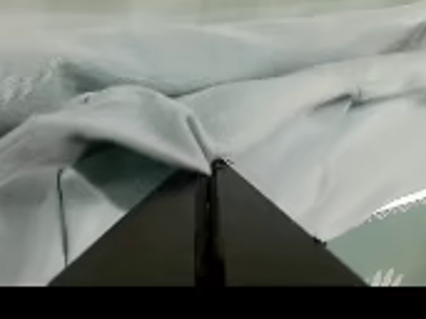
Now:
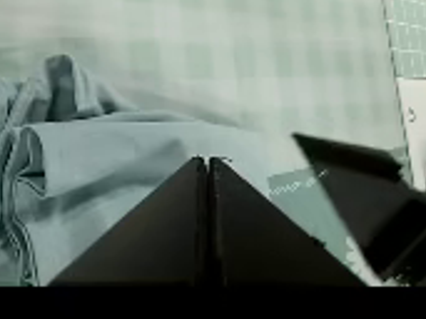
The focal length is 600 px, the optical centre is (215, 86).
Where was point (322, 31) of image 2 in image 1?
out of view
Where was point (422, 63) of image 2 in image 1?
out of view
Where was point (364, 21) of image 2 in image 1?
out of view
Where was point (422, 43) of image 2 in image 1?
out of view
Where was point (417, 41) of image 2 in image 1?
out of view
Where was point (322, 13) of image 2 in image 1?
out of view
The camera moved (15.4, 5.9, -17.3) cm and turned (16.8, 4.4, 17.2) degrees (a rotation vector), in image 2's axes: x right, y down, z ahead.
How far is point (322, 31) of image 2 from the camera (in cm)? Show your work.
Match in image 1: out of view, so can't triangulate
Depth by eye ≈ 82.0 cm
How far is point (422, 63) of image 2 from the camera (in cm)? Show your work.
Match in image 1: out of view, so can't triangulate
Depth by eye ≈ 105.2 cm
